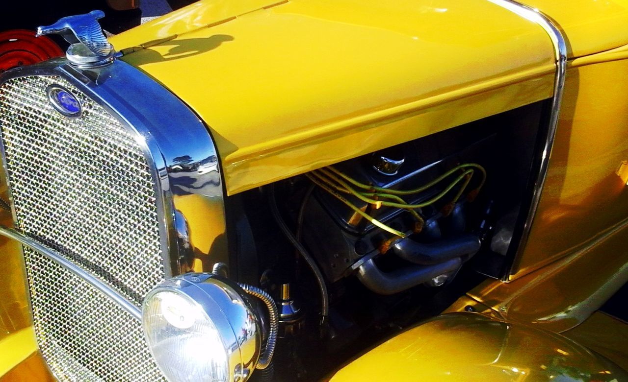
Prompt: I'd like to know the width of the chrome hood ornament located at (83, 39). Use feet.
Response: 0.4

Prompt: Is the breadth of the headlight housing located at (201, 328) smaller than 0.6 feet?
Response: No

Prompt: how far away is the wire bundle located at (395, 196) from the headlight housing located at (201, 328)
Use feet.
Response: 1.9

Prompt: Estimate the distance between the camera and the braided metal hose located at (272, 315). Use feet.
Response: 6.3

